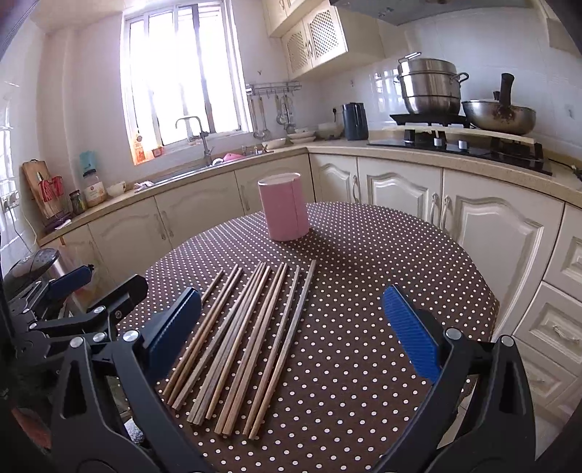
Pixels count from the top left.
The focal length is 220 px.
Prompt: Please compute the straight-line distance between the point at [242, 167] and the point at [394, 401]. [cm]
Response: Best guess: 113.2 cm.

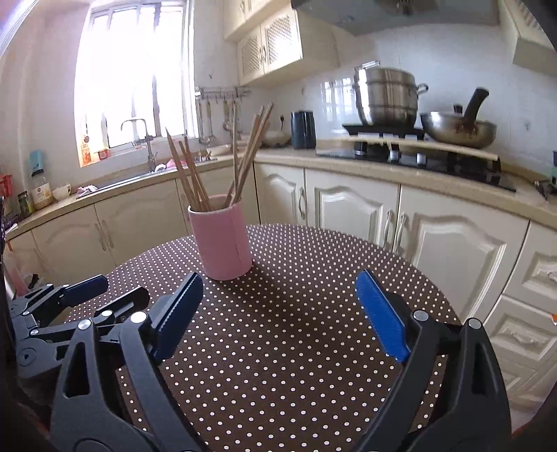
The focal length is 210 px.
Prompt: Please compute the straight-line distance between the point at [244, 37] and the point at [218, 282]. [cm]
Response: Best guess: 182.0 cm.

